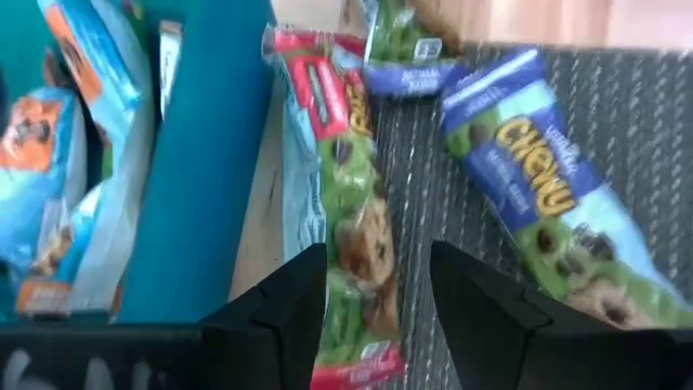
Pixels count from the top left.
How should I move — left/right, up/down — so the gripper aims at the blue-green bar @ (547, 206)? 5.2 cm to the right and 1.6 cm up.
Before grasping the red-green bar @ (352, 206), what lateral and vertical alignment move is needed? Just 0.9 cm to the left and 1.4 cm up.
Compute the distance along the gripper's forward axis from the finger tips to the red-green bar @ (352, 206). Approximately 0.8 cm.
